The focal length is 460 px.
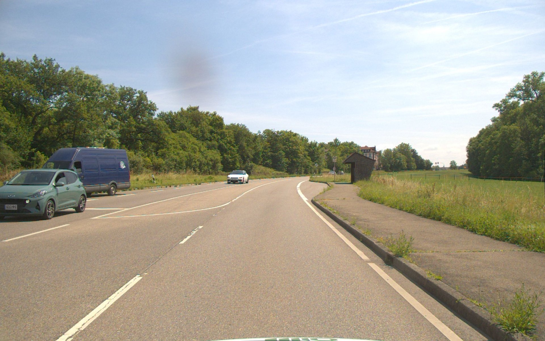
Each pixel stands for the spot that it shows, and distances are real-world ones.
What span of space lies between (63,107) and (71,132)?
540 centimetres

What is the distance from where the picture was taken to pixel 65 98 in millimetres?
54346

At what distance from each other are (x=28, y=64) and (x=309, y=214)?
149 ft

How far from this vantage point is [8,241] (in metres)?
9.71

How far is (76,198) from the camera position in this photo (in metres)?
15.8

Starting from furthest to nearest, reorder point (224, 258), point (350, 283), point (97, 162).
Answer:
point (97, 162)
point (224, 258)
point (350, 283)

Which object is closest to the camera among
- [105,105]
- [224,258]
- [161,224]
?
[224,258]

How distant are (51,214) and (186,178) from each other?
139 feet

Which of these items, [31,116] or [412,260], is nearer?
[412,260]

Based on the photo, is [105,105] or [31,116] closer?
[31,116]

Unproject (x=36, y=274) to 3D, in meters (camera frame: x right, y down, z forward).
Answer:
(-3.53, 1.49, 6.74)

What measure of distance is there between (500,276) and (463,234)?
364cm

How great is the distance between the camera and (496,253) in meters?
7.41

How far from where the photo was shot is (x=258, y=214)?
15915mm

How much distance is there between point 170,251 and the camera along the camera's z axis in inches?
346

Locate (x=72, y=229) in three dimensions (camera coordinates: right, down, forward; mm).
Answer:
(-5282, 1510, 11835)

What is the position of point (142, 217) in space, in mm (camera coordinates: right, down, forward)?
(-4351, 1535, 14782)

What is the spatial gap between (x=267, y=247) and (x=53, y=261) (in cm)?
383

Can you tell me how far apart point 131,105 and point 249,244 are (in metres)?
57.8

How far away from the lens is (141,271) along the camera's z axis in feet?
22.8

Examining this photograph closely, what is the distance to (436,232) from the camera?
32.4 ft

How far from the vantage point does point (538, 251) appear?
297 inches

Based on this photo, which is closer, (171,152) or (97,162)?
(97,162)
